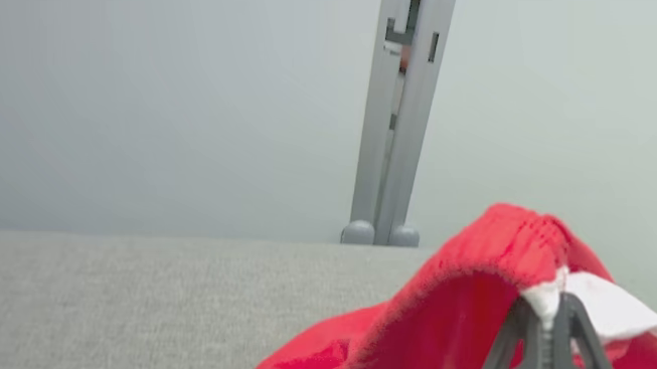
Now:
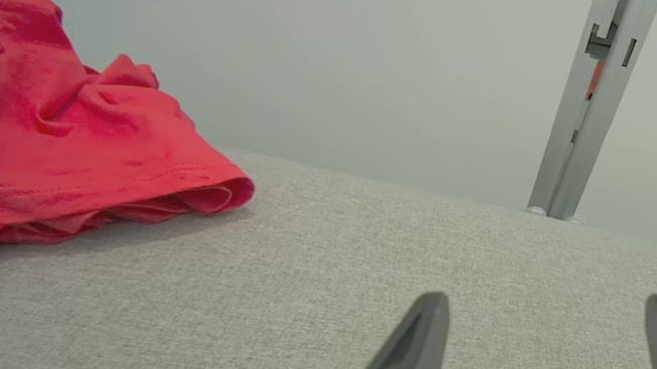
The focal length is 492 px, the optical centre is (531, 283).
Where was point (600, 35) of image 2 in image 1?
[398, 29]
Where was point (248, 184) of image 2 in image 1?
out of view
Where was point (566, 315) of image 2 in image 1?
out of view
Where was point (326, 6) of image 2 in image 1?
[41, 13]
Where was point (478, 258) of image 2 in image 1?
[268, 330]
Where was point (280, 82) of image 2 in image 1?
out of view
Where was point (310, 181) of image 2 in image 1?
[29, 262]
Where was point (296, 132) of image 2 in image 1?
[33, 171]
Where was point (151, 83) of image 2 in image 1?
out of view
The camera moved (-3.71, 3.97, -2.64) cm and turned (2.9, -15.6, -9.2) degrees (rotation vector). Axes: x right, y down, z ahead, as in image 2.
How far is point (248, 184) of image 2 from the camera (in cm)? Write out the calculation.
Match in image 1: out of view, so can't triangulate
Depth by eye: about 28.4 cm
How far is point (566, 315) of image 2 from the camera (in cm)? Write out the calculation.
Match in image 1: out of view, so can't triangulate
Depth by eye: about 30.3 cm
